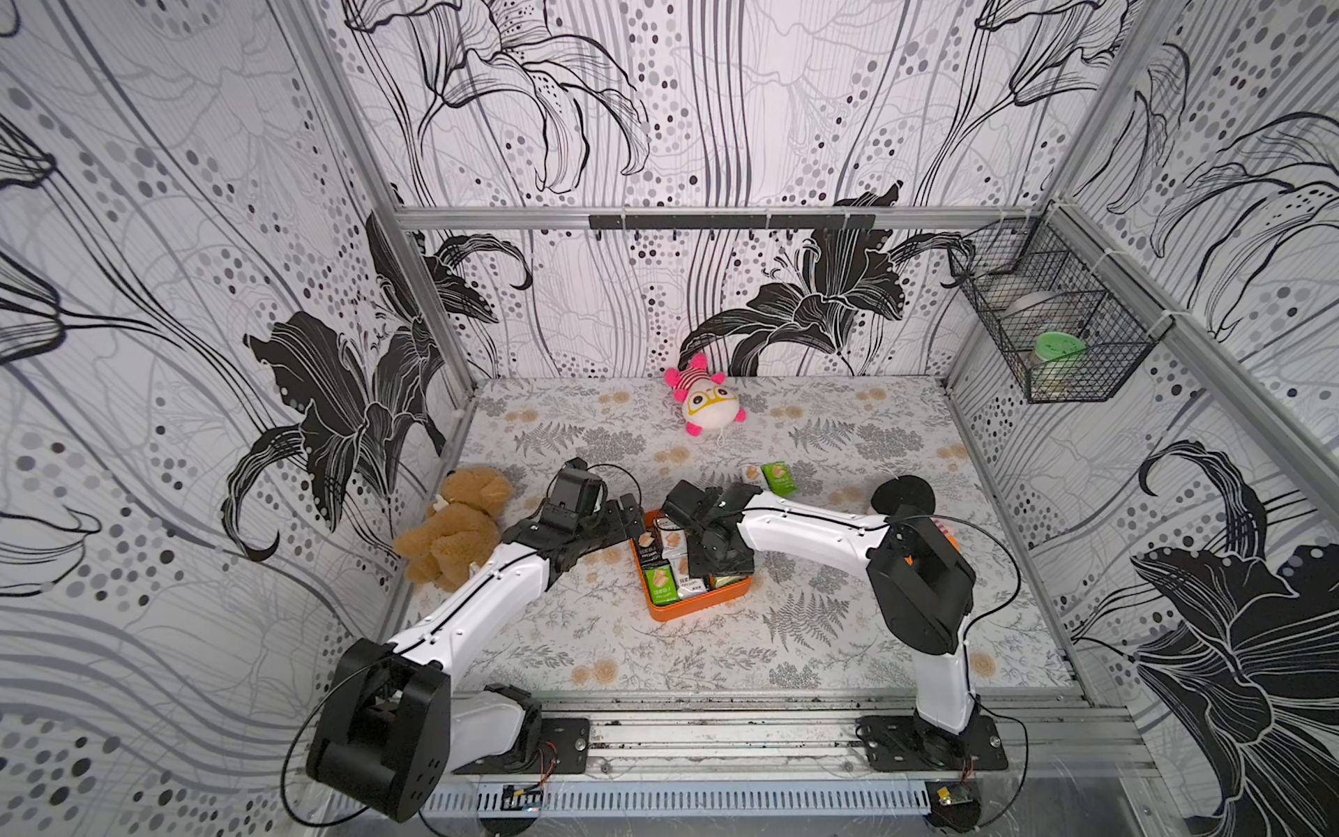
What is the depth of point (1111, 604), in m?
0.81
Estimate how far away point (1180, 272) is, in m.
0.70
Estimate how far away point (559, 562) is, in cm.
61.0
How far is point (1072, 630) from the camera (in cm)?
88.8
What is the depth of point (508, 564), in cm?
56.1
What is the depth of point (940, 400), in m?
1.21
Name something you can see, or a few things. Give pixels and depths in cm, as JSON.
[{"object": "green lidded cup", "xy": [1055, 358], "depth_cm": 73.4}, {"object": "white pink owl plush", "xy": [706, 402], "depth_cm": 109.8}, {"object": "black wire basket", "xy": [1068, 323], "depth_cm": 82.5}, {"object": "tan teddy bear plush", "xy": [472, 496], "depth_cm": 93.0}, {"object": "aluminium corner frame post", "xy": [412, 266], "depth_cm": 99.5}]
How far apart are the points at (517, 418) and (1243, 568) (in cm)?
121.1
